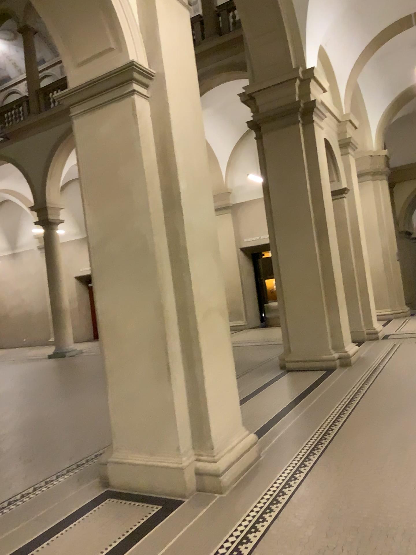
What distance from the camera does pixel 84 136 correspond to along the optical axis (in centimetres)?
379

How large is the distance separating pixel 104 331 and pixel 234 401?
122 cm

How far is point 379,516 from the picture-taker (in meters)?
2.73

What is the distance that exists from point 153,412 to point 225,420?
1.89 ft

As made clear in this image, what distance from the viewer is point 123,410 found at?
3672 millimetres

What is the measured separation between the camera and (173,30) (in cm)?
380

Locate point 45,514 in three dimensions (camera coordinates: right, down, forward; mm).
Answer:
(-1148, 1722, 3285)

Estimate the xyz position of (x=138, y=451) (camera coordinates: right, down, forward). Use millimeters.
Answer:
(-531, 1394, 3590)

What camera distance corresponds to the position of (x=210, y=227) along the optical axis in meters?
3.86

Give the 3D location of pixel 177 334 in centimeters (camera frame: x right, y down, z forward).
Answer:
(-23, 48, 354)

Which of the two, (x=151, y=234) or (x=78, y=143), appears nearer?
(x=151, y=234)

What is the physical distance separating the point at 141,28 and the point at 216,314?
234 cm

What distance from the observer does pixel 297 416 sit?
15.5ft

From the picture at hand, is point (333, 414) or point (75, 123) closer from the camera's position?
point (75, 123)

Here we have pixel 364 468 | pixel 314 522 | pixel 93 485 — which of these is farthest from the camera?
pixel 93 485

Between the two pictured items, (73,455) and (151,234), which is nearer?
(151,234)

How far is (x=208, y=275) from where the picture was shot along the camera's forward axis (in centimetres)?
374

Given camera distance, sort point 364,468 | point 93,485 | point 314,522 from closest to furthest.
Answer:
point 314,522 < point 364,468 < point 93,485

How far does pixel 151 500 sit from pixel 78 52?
348 cm

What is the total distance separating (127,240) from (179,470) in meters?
1.76

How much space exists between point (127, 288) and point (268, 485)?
69.3 inches

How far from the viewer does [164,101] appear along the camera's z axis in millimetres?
3678

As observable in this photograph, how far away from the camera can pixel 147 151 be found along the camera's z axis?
3557 mm
